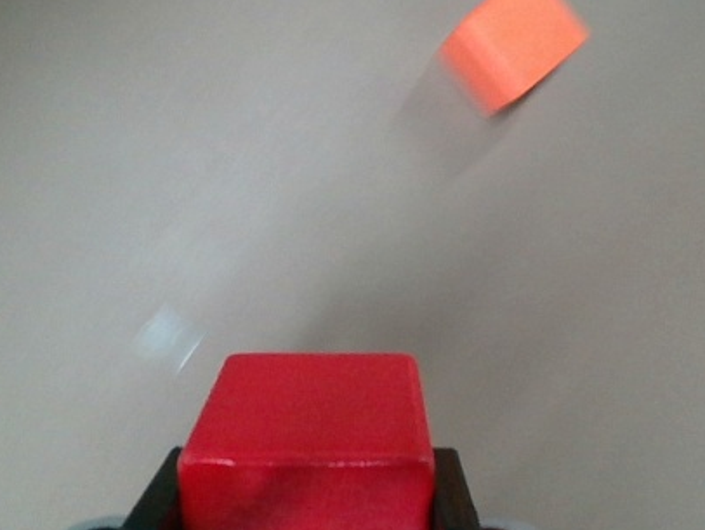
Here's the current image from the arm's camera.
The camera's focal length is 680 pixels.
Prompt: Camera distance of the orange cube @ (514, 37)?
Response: 344 millimetres

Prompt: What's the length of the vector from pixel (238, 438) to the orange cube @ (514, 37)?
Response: 278 millimetres

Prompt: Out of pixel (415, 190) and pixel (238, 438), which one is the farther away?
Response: Pixel (415, 190)

